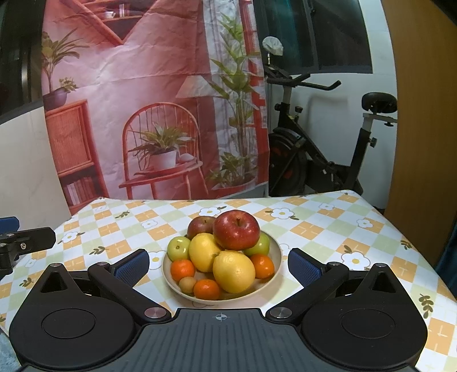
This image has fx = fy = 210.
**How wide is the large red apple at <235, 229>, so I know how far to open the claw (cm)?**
6.7 centimeters

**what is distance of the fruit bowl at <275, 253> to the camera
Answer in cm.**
33.7 centimeters

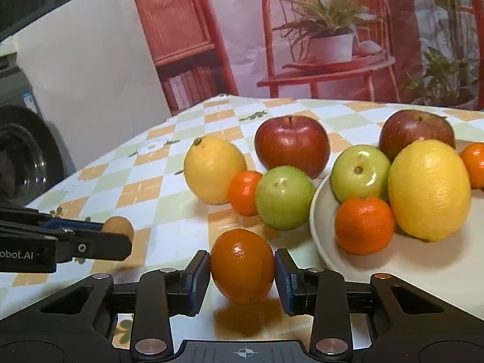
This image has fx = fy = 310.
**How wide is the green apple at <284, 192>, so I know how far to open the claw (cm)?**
4.0 centimeters

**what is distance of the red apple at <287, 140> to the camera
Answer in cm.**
25.4 centimeters

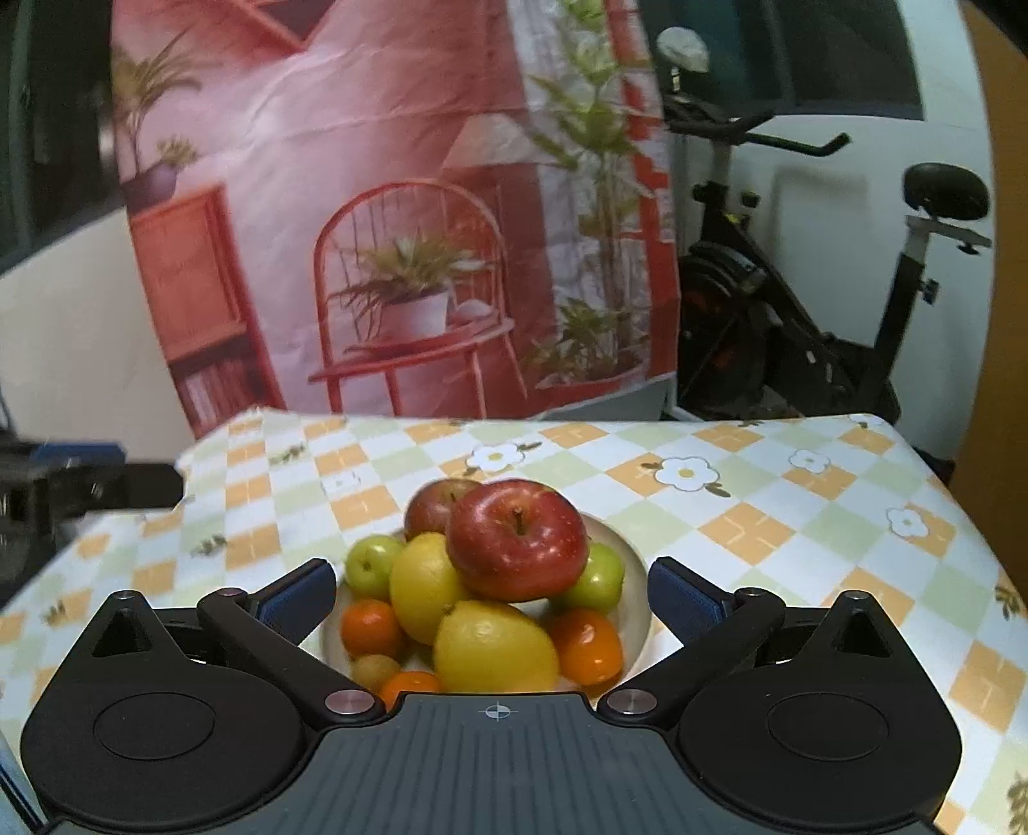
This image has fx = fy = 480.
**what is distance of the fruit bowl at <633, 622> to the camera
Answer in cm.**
24.5 centimeters

